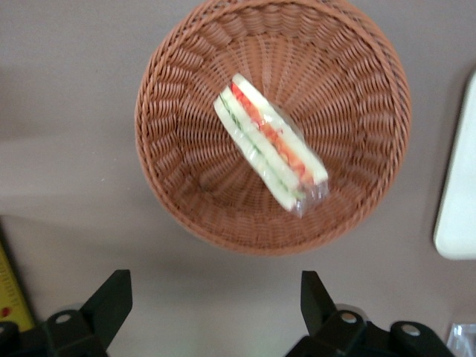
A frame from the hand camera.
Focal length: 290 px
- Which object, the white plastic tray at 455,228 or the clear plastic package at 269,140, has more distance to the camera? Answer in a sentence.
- The white plastic tray, it's more distant.
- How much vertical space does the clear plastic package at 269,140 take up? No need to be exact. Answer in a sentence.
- Its top is 13 cm up.
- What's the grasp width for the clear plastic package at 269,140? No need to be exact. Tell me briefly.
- 6 cm or so.
